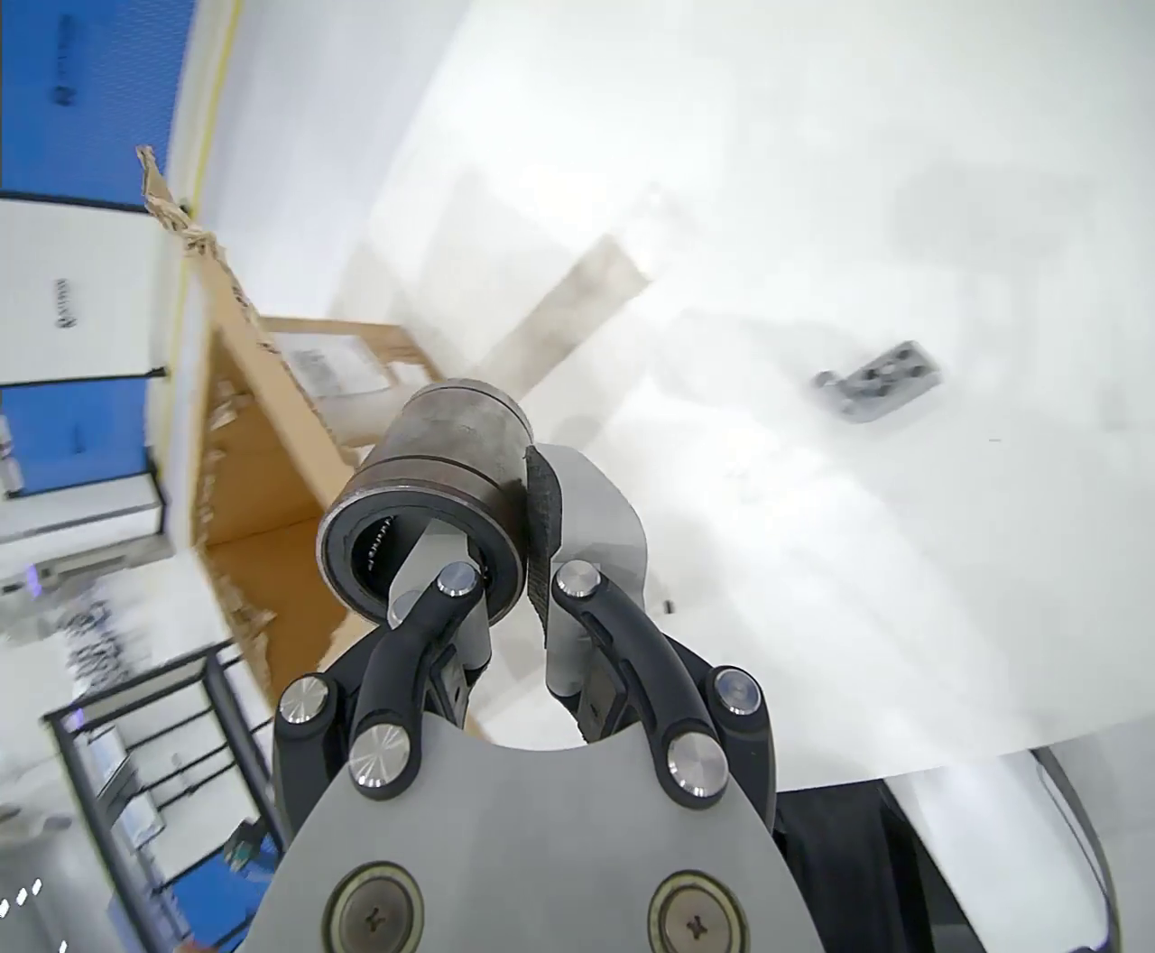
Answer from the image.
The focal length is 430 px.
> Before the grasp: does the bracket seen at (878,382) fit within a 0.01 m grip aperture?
No.
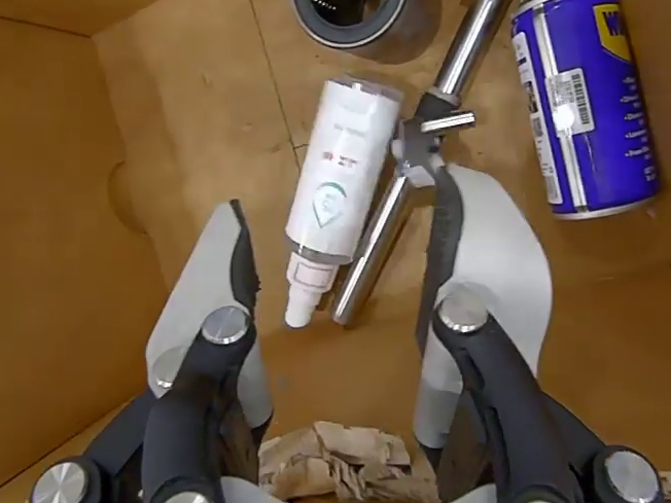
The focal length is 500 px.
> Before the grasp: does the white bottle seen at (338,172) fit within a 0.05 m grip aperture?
Yes.
